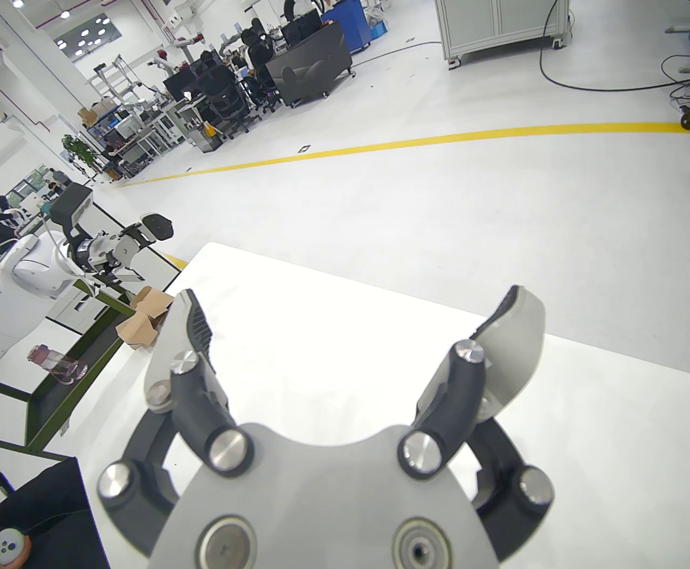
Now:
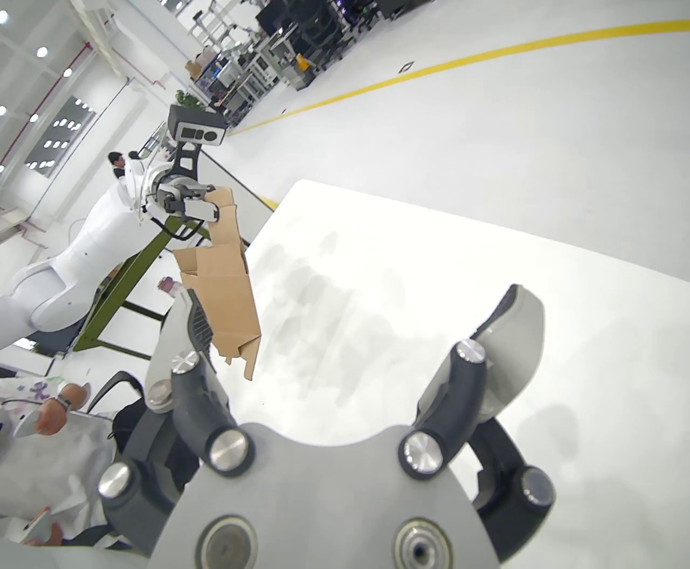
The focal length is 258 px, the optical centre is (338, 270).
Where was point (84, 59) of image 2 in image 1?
out of view
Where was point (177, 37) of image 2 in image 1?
[72, 83]
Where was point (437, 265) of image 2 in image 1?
[326, 313]
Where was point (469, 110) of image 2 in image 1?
[356, 189]
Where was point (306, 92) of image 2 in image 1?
[212, 155]
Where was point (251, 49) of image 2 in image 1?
[156, 108]
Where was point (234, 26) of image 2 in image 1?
[139, 83]
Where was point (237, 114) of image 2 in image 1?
[135, 166]
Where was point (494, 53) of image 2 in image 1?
[373, 147]
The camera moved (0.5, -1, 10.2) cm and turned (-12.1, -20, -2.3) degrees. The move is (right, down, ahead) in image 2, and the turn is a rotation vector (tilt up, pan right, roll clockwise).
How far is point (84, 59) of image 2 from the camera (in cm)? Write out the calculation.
Same point in image 1: out of view, so can't triangulate
Depth by eye ≈ 438.9 cm
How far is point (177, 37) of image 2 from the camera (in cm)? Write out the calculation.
Same point in image 1: (72, 83)
Lens distortion: too large to triangulate
Depth by eye ≈ 409.0 cm
